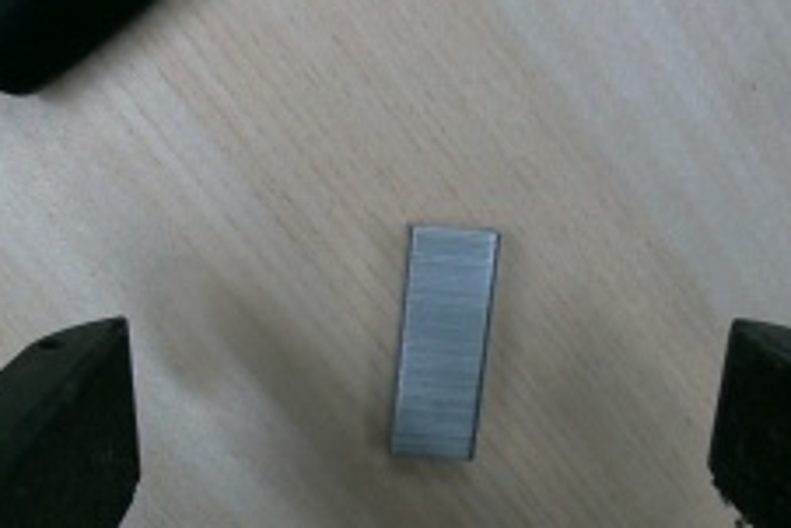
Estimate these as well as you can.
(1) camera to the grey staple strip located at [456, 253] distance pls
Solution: 0.113 metres from the camera.
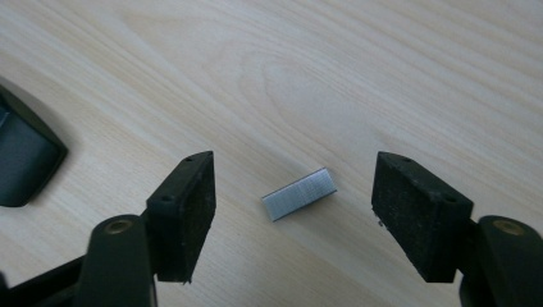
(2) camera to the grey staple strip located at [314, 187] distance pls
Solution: 0.132 metres from the camera.
